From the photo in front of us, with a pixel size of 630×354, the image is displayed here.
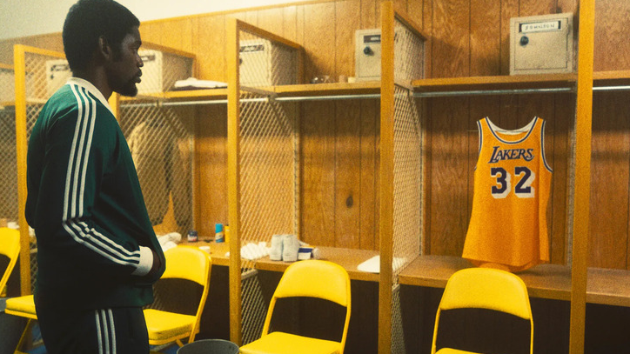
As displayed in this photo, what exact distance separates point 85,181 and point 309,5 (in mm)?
2589

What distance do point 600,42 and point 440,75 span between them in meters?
0.85

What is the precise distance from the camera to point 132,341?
1301mm

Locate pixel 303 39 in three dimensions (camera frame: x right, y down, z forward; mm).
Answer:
(-79, -921, 3468)

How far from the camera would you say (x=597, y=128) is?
2.77 m

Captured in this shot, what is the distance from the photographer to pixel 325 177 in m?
3.44

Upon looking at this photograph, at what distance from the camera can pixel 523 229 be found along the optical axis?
2.56 meters

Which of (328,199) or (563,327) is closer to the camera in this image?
(563,327)

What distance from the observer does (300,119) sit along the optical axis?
346cm

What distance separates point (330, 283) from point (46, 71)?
2.61m

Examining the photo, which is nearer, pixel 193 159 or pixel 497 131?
pixel 497 131

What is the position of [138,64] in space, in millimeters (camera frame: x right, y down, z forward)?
(-471, -300, 1384)

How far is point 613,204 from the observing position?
277 cm

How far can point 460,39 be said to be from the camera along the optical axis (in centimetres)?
304

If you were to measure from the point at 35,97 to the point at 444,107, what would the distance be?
284cm

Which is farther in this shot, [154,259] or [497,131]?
[497,131]

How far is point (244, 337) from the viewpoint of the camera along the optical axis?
2925mm

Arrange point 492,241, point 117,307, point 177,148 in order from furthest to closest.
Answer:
1. point 177,148
2. point 492,241
3. point 117,307

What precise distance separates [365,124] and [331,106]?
0.83 feet

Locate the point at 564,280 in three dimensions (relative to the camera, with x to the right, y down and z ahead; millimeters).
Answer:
(1223, 508, 2548)

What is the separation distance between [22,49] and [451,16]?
2650 millimetres

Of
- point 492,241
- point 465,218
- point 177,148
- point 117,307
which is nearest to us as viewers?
point 117,307

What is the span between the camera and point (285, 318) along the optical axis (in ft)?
11.3
